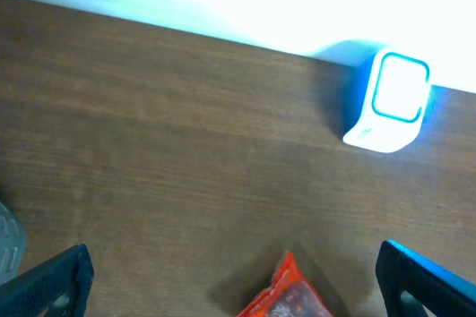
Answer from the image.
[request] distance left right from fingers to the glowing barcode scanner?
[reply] right: 20.5 centimeters
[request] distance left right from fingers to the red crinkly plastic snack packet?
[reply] right: 6.1 centimeters
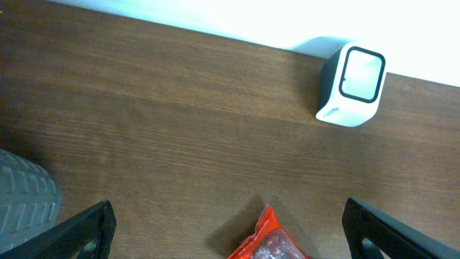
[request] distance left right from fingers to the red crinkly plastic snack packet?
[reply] right: 5.6 centimeters
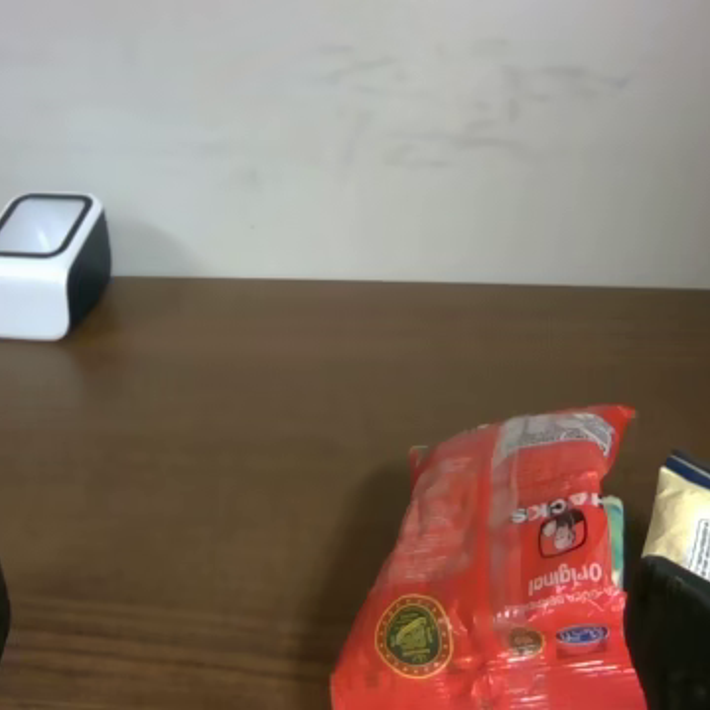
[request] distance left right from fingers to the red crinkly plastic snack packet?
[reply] right: 5.6 centimeters
